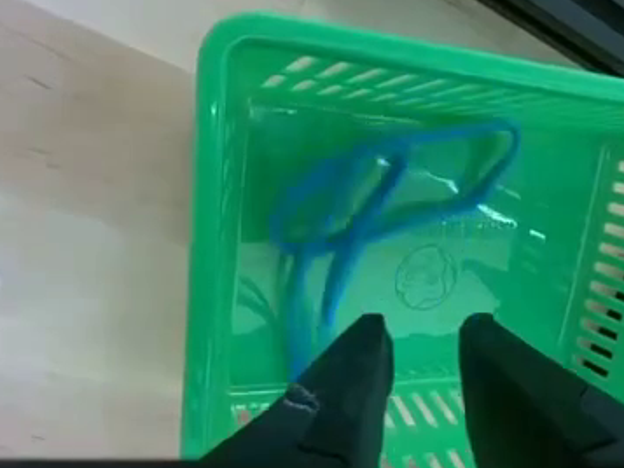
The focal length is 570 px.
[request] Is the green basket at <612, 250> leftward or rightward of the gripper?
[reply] In the photo, the green basket at <612, 250> is found to the right of the gripper.
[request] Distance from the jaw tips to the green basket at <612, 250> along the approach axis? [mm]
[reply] Measured along the approach axis, the fingertips are short of the green basket at <612, 250> by 86 mm.
